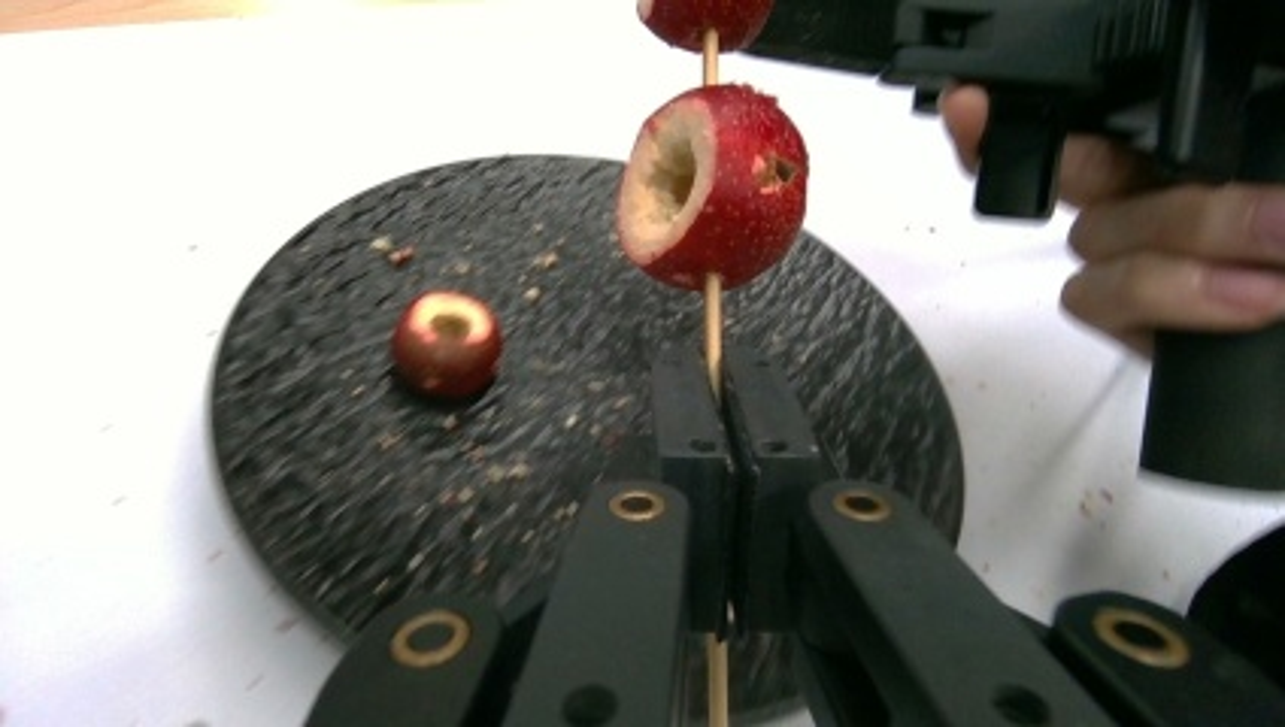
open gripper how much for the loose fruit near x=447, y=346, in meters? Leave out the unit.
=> 0.029
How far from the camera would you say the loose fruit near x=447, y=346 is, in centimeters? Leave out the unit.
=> 17.4
